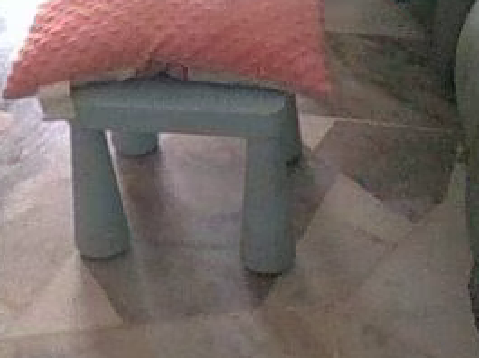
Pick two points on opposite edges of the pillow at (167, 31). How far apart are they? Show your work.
True size ≈ 39.5 cm
Edges: (29, 32), (320, 31)
Size in the image = √((320 - 29)² + (32 - 31)²) = 291 px
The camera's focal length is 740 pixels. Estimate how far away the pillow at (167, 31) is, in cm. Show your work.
Depth = focal length · true size / size in the image = 740 · 39.5 / 291 = 100.4 cm
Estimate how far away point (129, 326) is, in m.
1.083
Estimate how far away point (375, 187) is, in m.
1.270
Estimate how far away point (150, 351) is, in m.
1.048
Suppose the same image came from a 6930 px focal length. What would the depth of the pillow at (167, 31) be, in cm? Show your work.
Depth = focal length · true size / size in the image = 6930 · 39.5 / 291 = 940.7 cm
